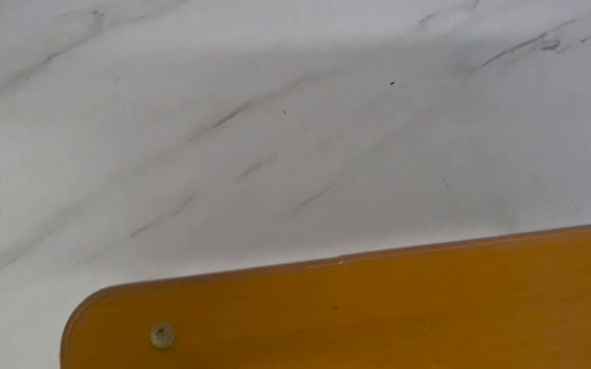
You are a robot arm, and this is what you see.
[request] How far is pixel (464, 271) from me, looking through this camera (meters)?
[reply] Approx. 0.173 meters
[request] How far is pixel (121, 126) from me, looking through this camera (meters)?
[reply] Approx. 0.297 meters
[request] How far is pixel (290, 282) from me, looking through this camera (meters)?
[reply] Approx. 0.156 meters
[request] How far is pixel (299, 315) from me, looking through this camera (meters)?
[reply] Approx. 0.154 meters
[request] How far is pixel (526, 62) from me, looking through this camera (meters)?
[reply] Approx. 0.385 meters
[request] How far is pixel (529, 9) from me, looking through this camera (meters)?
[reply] Approx. 0.397 meters
